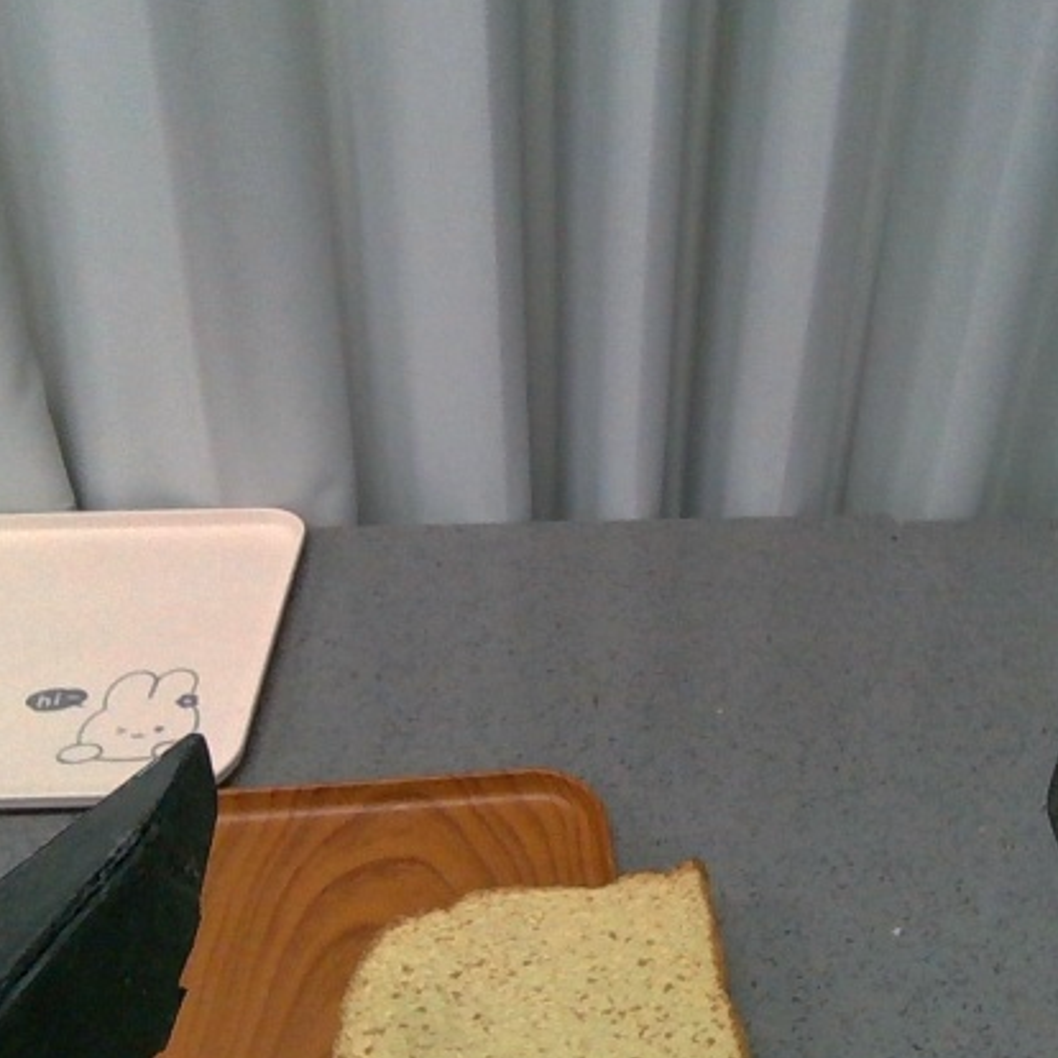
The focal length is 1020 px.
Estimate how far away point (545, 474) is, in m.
0.734
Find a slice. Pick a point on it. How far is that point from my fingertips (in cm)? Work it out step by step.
Where the fingertips would meet: pixel (608, 759), depth ≈ 10.0 cm
Slice: pixel (550, 1023), depth ≈ 35.8 cm
Forward = object depth - fingertip depth = 35.8 - 10.0 = 25.8 cm
Right of the fingertips ≈ 0.0 cm
Down from the fingertips ≈ 15.2 cm
Straight-line distance = √(forward² + right² + down²) = √(25.8² + 0.0² + 15.2²) = 29.9 cm
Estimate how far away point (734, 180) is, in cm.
63.9
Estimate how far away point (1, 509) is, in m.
0.700
